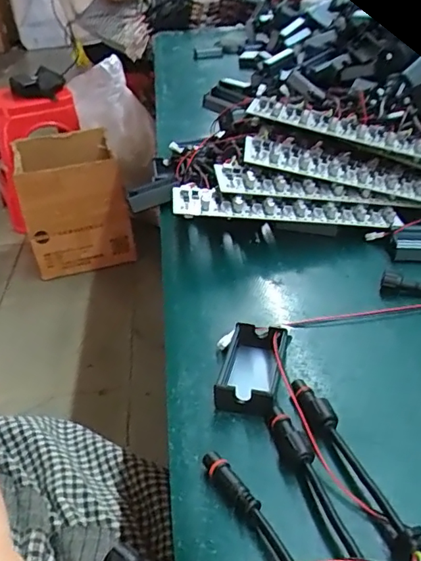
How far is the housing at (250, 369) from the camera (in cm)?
27.7
